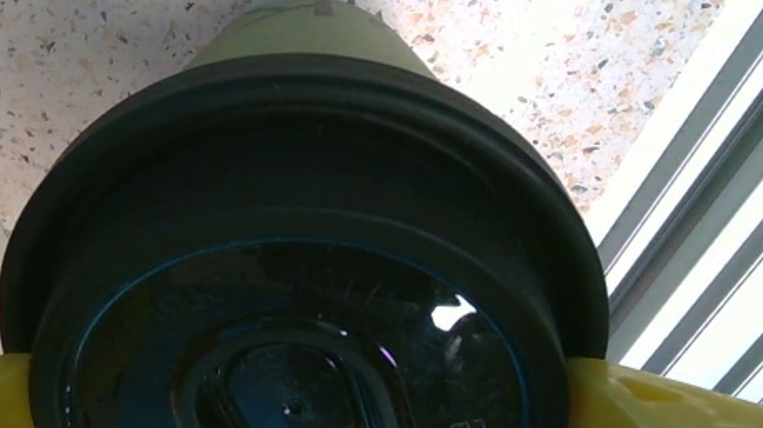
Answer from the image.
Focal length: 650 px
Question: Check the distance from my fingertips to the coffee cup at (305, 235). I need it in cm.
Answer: ~3.3 cm

